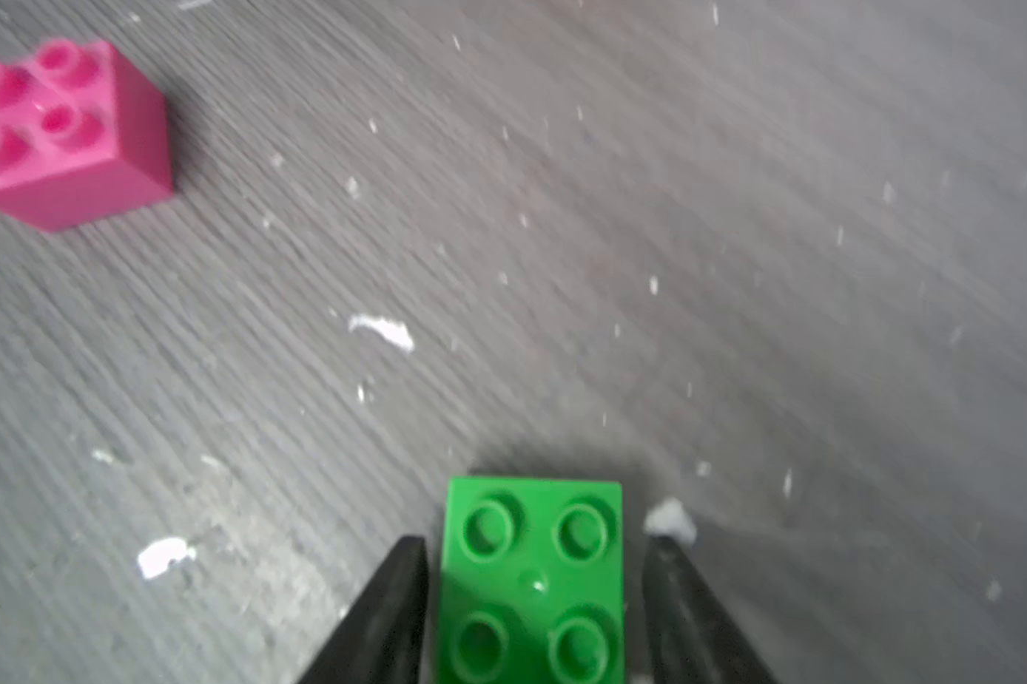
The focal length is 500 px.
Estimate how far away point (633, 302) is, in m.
0.119
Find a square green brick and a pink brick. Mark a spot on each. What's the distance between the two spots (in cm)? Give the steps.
Square green brick: pixel (531, 551), depth ≈ 8.7 cm
Pink brick: pixel (63, 137), depth ≈ 10.5 cm
Gap across the image ≈ 12.4 cm
Depth gap = 10.5 − 8.7 = 1.8 cm
Total distance = √(gap across the image² + depth gap²) = √(12.4² + 1.8²) = 12.5 cm
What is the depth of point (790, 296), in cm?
12.0
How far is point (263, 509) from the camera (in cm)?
10.4
